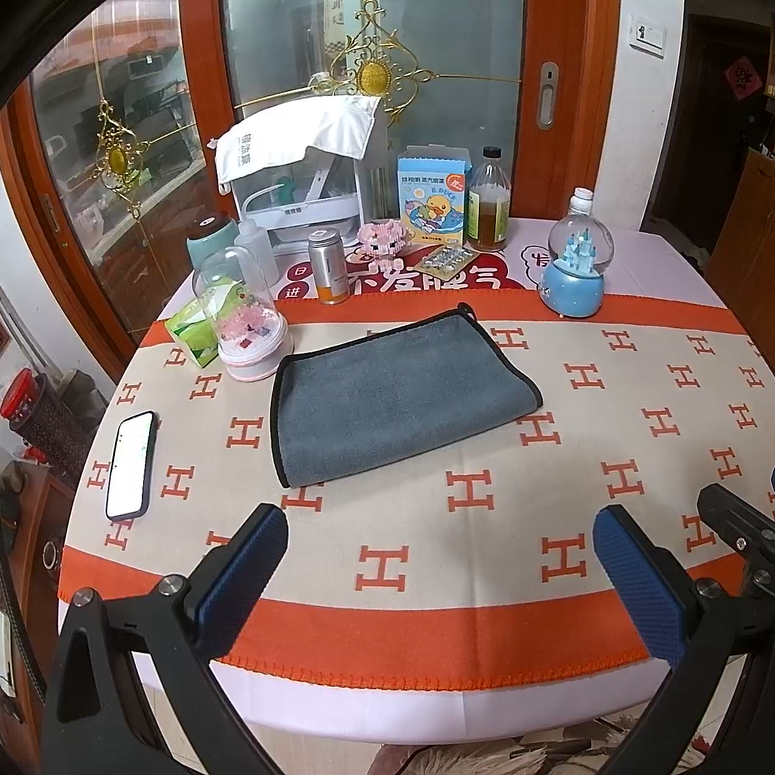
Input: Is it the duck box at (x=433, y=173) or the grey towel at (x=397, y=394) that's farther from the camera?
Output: My answer is the duck box.
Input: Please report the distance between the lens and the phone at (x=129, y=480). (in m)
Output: 0.346 m or so.
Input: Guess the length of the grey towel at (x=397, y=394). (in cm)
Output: It comes to about 29.7 cm.
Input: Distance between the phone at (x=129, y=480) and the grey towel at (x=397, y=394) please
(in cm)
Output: Looks like 38.0 cm.
